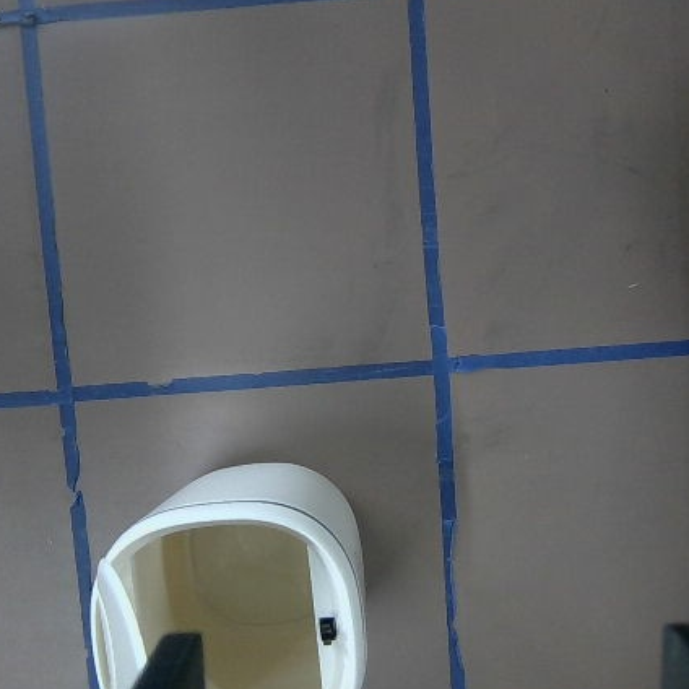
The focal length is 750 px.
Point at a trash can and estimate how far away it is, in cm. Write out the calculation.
Pixel: (241, 517)
Edges: (93, 612), (364, 612)
Span in the image = 364 - 93 = 271 px
True span ~ 13.0 cm
Depth = focal length * true span / span in the image = 750 * 13.0 / 271 = 36.0 cm
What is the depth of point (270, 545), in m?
0.485
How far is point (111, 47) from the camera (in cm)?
46.0
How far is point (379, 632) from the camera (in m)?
0.500
